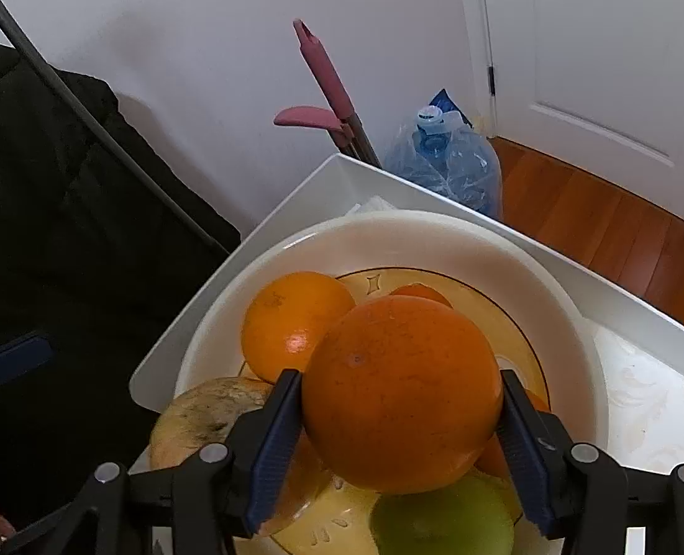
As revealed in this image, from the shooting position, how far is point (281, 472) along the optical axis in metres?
0.09

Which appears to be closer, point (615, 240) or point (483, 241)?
point (483, 241)

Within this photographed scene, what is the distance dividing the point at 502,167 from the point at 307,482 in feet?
4.06

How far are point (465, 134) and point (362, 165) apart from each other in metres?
0.62

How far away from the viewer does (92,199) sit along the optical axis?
0.38 m

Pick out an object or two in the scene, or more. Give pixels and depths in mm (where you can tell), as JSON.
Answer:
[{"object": "green apple", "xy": [445, 541], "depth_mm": 96}, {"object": "white bowl", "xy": [395, 225], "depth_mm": 189}, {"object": "blue water jug", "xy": [451, 162]}, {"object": "pale blotchy apple", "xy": [196, 417], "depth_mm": 133}]

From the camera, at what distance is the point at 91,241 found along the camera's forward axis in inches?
14.67

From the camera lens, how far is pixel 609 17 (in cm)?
56.9

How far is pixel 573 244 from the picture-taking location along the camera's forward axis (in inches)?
36.76

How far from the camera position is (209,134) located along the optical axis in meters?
0.61

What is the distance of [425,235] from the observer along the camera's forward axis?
18.4 cm

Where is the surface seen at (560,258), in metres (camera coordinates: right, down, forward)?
(0.093, -0.008, 0.144)

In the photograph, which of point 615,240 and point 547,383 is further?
point 615,240

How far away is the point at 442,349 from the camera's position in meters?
0.09

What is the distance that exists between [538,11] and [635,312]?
0.98 m

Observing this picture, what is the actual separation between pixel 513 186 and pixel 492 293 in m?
1.08

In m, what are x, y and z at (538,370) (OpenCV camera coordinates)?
(0.088, 0.043, 0.152)

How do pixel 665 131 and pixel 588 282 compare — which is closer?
pixel 588 282
